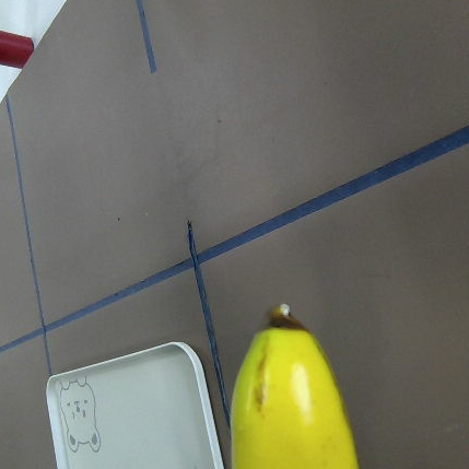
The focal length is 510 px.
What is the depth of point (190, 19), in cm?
48.2
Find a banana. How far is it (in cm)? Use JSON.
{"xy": [294, 458], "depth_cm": 12.7}
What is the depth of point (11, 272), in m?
0.864
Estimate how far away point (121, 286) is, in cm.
60.1
